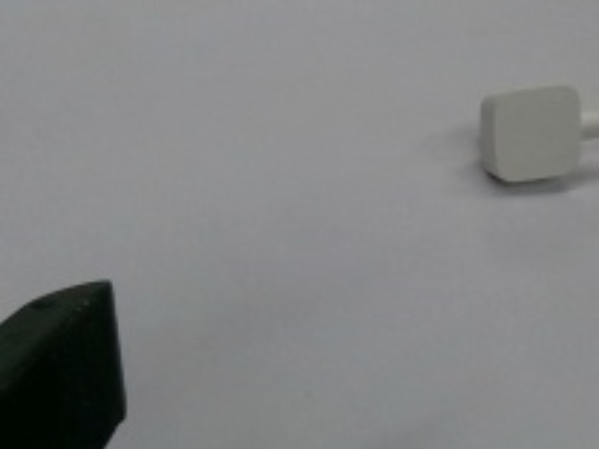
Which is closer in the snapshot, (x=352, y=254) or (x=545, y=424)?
(x=545, y=424)

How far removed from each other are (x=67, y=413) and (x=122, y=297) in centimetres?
13.0

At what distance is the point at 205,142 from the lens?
27.1 cm

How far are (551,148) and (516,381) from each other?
109 mm

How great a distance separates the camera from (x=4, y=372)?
70 mm

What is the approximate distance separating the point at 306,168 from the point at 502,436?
134 mm

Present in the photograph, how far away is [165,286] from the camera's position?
0.689 feet

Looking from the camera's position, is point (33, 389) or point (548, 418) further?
point (548, 418)

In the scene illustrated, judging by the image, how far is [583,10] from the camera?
389 mm

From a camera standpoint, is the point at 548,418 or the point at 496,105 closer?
the point at 548,418

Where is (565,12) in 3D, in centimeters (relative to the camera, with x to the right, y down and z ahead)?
(16.5, -13.0, 38.5)

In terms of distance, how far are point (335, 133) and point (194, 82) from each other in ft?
0.251

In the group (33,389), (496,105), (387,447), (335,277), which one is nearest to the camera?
(33,389)

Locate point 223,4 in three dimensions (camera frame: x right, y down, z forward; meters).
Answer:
(-0.043, -0.125, 0.369)

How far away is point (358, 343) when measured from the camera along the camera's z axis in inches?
7.64

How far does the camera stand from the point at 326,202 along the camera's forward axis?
24.4 cm

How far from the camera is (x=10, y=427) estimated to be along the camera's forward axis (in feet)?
0.224

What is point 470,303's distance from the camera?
8.17 inches

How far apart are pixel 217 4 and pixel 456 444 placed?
11.34 inches

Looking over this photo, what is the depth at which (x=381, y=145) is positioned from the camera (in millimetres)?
275

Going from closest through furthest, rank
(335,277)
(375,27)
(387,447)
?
(387,447) → (335,277) → (375,27)

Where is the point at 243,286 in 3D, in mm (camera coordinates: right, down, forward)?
(-19, 21, 211)

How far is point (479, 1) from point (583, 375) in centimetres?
27.7
